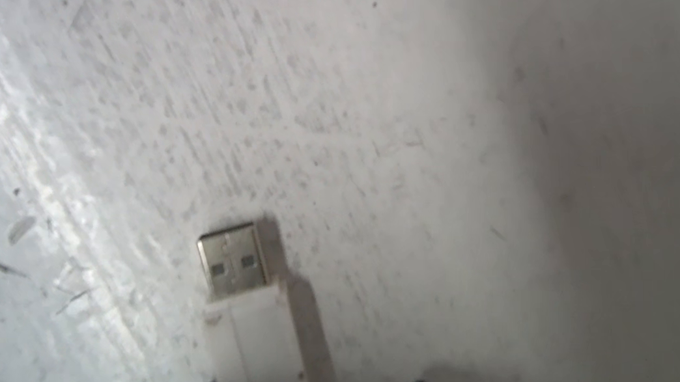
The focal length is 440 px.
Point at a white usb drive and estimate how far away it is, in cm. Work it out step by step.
Position in the image: (269, 379)
Opposite edges: (214, 370), (300, 349)
Span in pixels = √((300 - 214)² + (370 - 349)²) = 89 px
Real span ≈ 1.8 cm
Depth = focal length × real span / span in pixels = 440 × 1.8 / 89 = 8.9 cm
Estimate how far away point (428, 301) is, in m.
0.099
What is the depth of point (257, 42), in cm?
8.8
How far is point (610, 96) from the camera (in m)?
0.096
